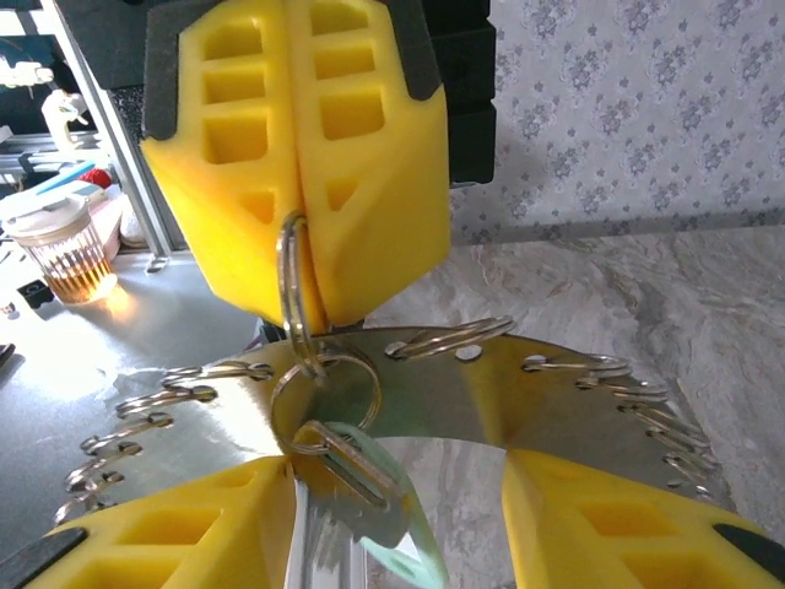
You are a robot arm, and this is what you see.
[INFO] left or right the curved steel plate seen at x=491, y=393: Right.
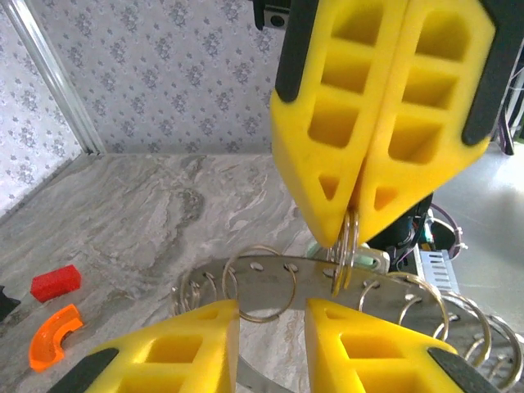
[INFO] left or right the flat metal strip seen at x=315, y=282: Right.
